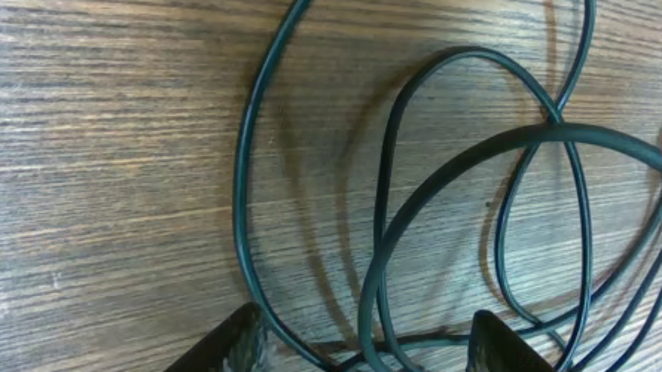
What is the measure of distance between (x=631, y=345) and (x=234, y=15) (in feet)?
0.897

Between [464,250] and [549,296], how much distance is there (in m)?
0.065

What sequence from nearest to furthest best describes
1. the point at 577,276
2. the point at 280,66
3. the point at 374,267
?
the point at 280,66 → the point at 374,267 → the point at 577,276

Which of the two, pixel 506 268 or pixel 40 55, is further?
pixel 506 268

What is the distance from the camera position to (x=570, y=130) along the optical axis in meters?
0.157

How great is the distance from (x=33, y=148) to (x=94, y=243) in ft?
0.083

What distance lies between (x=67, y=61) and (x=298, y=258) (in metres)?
0.077

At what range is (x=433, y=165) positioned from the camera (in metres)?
0.157

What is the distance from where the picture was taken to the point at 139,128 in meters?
0.114

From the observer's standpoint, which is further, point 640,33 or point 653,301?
point 653,301

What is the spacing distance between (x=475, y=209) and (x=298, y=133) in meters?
0.077

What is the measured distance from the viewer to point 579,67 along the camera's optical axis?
16.9cm

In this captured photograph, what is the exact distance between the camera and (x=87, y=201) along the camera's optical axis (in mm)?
114

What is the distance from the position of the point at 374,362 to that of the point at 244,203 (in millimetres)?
72

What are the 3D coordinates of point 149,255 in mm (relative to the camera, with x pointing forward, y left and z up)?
(124, 44, -17)

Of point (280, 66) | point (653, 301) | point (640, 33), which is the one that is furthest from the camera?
point (653, 301)

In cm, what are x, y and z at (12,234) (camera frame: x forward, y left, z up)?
(11.0, 6.8, -1.0)

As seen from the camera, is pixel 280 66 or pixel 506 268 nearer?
pixel 280 66

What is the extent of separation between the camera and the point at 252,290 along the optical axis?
0.138 m

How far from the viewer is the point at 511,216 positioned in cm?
18.2

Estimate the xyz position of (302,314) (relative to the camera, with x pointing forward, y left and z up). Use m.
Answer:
(0.152, 0.008, -0.039)

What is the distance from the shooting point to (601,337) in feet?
0.809

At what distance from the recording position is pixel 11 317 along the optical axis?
11.5cm
